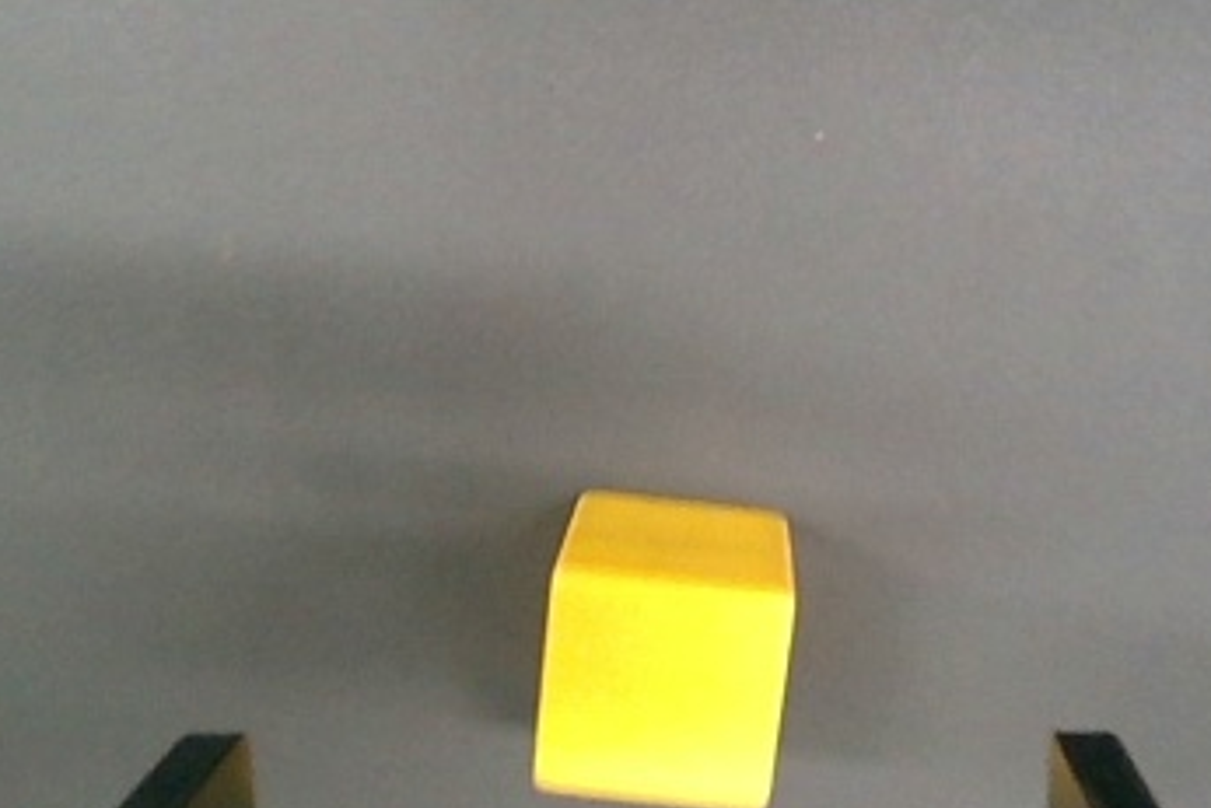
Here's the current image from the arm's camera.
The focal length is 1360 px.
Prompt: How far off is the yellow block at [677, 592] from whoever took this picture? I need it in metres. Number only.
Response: 0.268

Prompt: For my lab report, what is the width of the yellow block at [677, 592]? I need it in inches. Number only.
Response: 1.9

